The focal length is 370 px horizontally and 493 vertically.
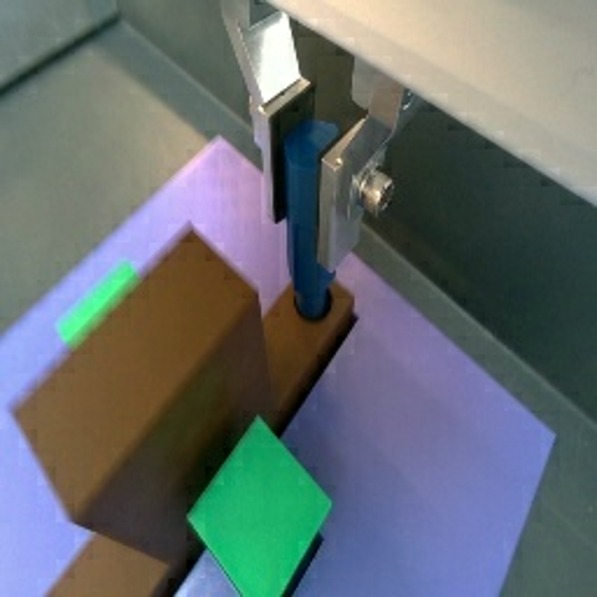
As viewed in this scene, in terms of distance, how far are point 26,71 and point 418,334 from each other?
1.311 ft

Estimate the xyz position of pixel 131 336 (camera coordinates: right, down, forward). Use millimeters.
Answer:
(-41, 7, 92)

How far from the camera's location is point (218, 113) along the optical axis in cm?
33.4

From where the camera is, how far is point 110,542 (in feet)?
0.455

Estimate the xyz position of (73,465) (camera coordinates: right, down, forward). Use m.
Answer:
(-0.048, 0.028, 0.079)

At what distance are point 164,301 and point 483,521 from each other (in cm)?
14.7

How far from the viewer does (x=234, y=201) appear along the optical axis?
0.728 feet

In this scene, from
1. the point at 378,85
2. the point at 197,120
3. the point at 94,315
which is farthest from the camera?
the point at 197,120

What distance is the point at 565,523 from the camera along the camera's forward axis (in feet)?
0.673

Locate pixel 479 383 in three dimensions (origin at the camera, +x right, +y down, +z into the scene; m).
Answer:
(0.093, 0.032, 0.179)

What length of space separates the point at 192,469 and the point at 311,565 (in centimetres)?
6.7

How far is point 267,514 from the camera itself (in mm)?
103

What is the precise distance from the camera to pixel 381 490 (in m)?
0.158

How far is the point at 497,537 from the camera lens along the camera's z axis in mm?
151

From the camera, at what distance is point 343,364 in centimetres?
18.1

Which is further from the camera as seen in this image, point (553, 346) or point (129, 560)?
point (553, 346)

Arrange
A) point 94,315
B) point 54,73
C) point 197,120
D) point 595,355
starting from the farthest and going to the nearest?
point 54,73
point 197,120
point 595,355
point 94,315

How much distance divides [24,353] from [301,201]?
0.493 ft

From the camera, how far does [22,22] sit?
0.342m

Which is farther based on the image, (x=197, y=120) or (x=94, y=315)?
(x=197, y=120)

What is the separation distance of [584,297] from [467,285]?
0.064 meters

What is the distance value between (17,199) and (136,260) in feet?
0.534

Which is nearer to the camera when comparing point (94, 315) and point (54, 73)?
point (94, 315)
